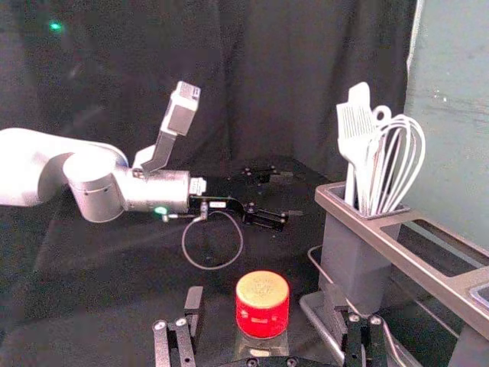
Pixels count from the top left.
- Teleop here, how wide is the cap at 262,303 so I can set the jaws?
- 2.8 centimeters
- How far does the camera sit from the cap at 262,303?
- 15.3 centimeters
